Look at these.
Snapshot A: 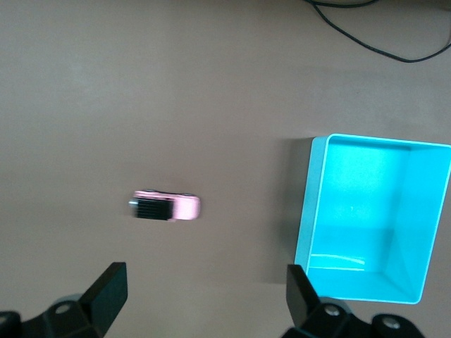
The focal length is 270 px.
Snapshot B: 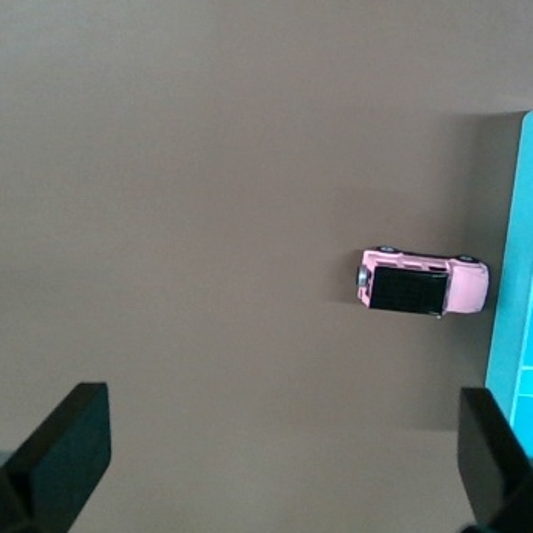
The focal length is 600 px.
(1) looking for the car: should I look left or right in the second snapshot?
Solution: Right.
